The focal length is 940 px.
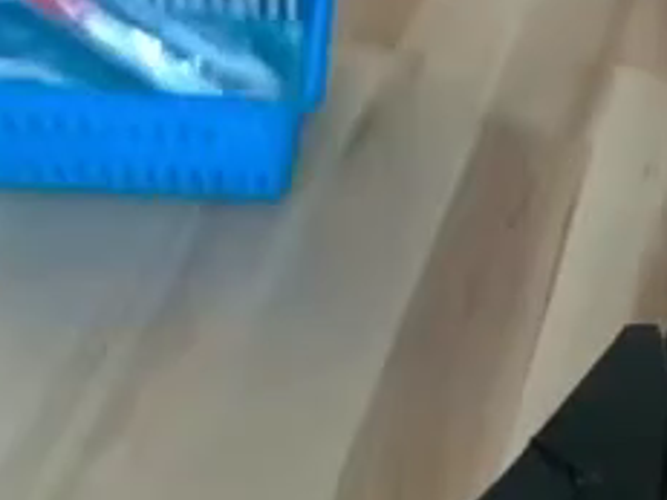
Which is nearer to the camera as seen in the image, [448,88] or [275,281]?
[275,281]

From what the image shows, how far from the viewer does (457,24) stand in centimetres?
40.5

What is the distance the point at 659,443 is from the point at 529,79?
32.7 cm

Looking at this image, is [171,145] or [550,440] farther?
[171,145]

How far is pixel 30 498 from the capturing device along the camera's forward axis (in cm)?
28.5

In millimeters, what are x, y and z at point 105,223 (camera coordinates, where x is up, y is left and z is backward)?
(9, 73, -342)

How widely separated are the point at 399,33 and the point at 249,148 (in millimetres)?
116

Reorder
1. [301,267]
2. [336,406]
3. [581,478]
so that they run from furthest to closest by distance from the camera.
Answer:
[301,267], [336,406], [581,478]

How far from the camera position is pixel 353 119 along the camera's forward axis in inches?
14.60

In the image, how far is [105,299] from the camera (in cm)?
32.4

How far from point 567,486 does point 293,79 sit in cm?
28.9

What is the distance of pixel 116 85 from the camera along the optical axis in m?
0.328

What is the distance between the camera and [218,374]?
1.004 ft

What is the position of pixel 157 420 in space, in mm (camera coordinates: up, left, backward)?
(-50, 49, -298)

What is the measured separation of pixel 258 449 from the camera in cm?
29.1

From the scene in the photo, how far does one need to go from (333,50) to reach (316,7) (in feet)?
0.183

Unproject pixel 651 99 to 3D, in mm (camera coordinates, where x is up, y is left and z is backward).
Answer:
(63, -132, -376)

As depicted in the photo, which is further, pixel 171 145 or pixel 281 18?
pixel 281 18

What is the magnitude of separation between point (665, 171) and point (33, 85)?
22.0 cm

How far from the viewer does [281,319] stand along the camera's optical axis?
317 millimetres

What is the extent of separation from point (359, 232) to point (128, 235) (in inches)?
2.97

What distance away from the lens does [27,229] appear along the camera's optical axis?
1.120 ft

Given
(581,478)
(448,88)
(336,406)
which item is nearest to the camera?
(581,478)
